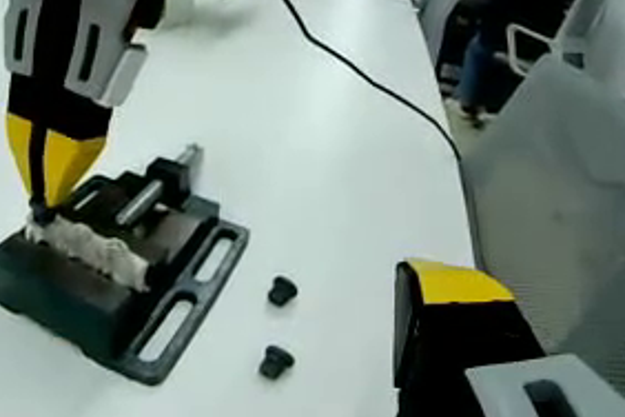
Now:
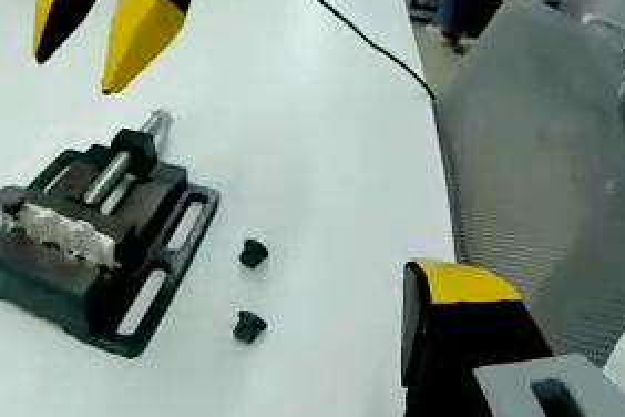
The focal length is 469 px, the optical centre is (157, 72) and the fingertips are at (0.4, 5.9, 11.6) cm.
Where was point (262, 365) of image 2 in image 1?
[285, 399]
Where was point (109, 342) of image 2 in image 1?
[130, 367]
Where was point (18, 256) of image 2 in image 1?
[43, 269]
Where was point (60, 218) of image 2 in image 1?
[92, 235]
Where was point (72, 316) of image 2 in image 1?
[93, 336]
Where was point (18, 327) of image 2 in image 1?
[36, 343]
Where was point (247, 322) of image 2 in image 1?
[274, 357]
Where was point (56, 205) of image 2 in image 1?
[88, 221]
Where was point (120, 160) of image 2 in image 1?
[153, 188]
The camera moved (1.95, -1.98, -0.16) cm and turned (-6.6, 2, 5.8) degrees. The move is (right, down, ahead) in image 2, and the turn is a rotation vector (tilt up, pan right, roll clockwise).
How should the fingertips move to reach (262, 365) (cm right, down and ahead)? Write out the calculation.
Same point in image 1: (285, 399)
Lens distortion: too large to triangulate
Estimated depth ~ 22.1 cm
Right of the camera ~ 5.9 cm
Down from the camera ~ 16.4 cm
Offset = (right, down, depth) - fingertips = (5.9, 16.4, 22.1) - (0.4, 5.9, 11.6) = (5.5, 10.5, 10.5) cm
Would closing now pinch that exact spot? no
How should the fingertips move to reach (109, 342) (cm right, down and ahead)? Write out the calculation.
Same point in image 1: (130, 367)
Lens distortion: too large to triangulate
Estimated depth ~ 22.8 cm
Right of the camera ~ -2.6 cm
Down from the camera ~ 15.0 cm
Offset = (right, down, depth) - fingertips = (-2.6, 15.0, 22.8) - (0.4, 5.9, 11.6) = (-3.0, 9.1, 11.2) cm
Would closing now pinch that exact spot? no
